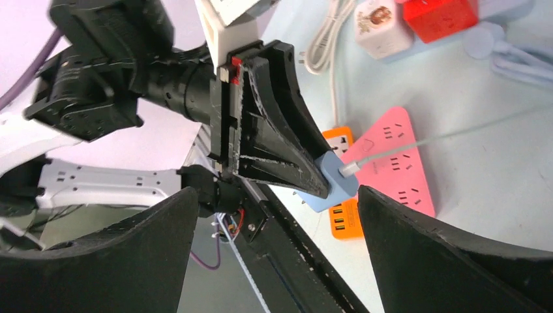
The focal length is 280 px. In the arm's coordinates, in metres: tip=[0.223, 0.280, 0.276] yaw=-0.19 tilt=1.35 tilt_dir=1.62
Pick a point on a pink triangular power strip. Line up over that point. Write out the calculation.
Pink triangular power strip: pixel (392, 174)
Going straight down, the gripper lands at: (445, 228)
Gap right in the image ≈ -0.032 m
Gap up in the image ≈ 0.063 m
Image right, in the arm's axes = (cos(yaw), sin(yaw)) = (cos(-0.19), sin(-0.19)) = (0.982, -0.189)
Image up, in the arm's axes = (-sin(yaw), cos(yaw)) = (0.189, 0.982)
Move = gap right × image right + gap up × image up = -0.032 × (0.982, -0.189) + 0.063 × (0.189, 0.982) = (-0.020, 0.068) m
Target = tip + move = (0.223, 0.280) + (-0.020, 0.068) = (0.203, 0.348) m
Distance to move = √((-0.020)² + 0.068²) = 0.071 m
Lined up before moving (within 0.02 m)? 0.071 ≥ 0.02, so no
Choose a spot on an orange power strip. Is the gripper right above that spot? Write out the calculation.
Orange power strip: pixel (346, 228)
Going straight down, the gripper lands at: (445, 228)
Gap right in the image ≈ -0.106 m
Gap up in the image ≈ 0.006 m
Image right, in the arm's axes = (cos(yaw), sin(yaw)) = (cos(-0.19), sin(-0.19)) = (0.982, -0.189)
Image up, in the arm's axes = (-sin(yaw), cos(yaw)) = (0.189, 0.982)
Move = gap right × image right + gap up × image up = -0.106 × (0.982, -0.189) + 0.006 × (0.189, 0.982) = (-0.103, 0.026) m
Target = tip + move = (0.223, 0.280) + (-0.103, 0.026) = (0.120, 0.306) m
Distance to move = √((-0.103)² + 0.026²) = 0.106 m
Lined up (within 0.02 m)? 0.106 ≥ 0.02, so no
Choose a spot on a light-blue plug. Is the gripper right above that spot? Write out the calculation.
Light-blue plug: pixel (342, 185)
Going straight down, the gripper lands at: (445, 228)
Gap right in the image ≈ -0.021 m
Gap up in the image ≈ 0.023 m
Image right, in the arm's axes = (cos(yaw), sin(yaw)) = (cos(-0.19), sin(-0.19)) = (0.982, -0.189)
Image up, in the arm's axes = (-sin(yaw), cos(yaw)) = (0.189, 0.982)
Move = gap right × image right + gap up × image up = -0.021 × (0.982, -0.189) + 0.023 × (0.189, 0.982) = (-0.016, 0.027) m
Target = tip + move = (0.223, 0.280) + (-0.016, 0.027) = (0.207, 0.307) m
Distance to move = √((-0.016)² + 0.027²) = 0.031 m
Lined up (within 0.02 m)? 0.031 ≥ 0.02, so no
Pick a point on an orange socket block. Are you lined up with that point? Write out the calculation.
Orange socket block: pixel (436, 17)
Going straight down, the gripper lands at: (445, 228)
Gap right in the image ≈ 0.056 m, ignoring height (the point only appears left of the landing spot because of the viewpoint)
Gap up in the image ≈ 0.218 m
Image right, in the arm's axes = (cos(yaw), sin(yaw)) = (cos(-0.19), sin(-0.19)) = (0.982, -0.189)
Image up, in the arm's axes = (-sin(yaw), cos(yaw)) = (0.189, 0.982)
Move = gap right × image right + gap up × image up = 0.056 × (0.982, -0.189) + 0.218 × (0.189, 0.982) = (0.096, 0.203) m
Target = tip + move = (0.223, 0.280) + (0.096, 0.203) = (0.319, 0.483) m
Distance to move = √(0.096² + 0.203²) = 0.225 m
Lined up (within 0.02 m)? 0.225 ≥ 0.02, so no
